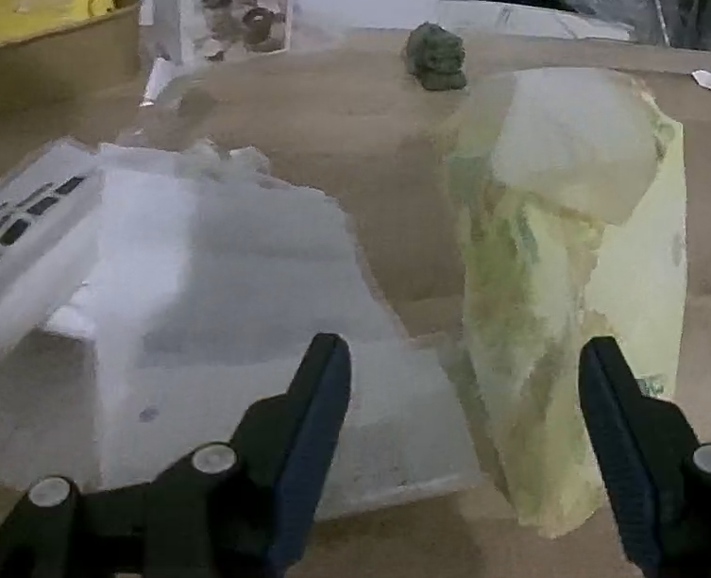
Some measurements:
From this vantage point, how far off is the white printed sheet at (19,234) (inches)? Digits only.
8.9

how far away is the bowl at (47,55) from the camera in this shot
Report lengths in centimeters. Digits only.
35.3

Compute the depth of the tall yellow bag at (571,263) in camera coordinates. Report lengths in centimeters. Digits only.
12.2

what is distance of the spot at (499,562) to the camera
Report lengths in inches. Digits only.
6.3

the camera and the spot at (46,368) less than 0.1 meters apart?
No.

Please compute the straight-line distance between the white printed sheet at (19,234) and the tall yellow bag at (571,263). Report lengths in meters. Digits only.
0.224

